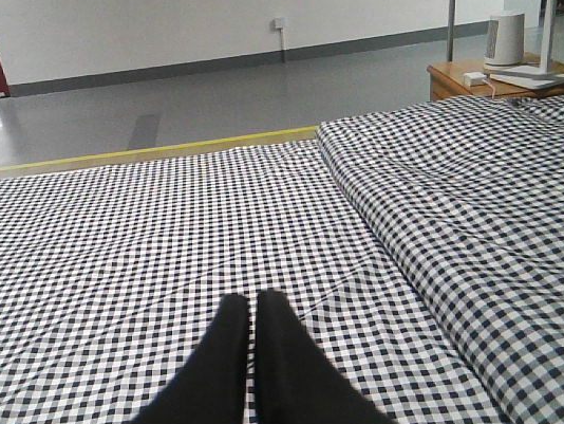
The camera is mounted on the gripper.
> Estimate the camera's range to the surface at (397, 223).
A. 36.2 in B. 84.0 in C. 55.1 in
A
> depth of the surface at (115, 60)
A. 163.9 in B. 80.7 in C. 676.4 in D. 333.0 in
A
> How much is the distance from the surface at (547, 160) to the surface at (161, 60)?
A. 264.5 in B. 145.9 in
B
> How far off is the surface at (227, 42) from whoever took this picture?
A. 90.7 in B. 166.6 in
B
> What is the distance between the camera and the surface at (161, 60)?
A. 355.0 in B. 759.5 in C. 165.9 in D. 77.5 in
C
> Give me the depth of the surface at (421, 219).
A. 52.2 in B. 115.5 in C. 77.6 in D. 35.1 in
D
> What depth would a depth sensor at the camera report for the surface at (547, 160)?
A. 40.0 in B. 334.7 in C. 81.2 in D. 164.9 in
A
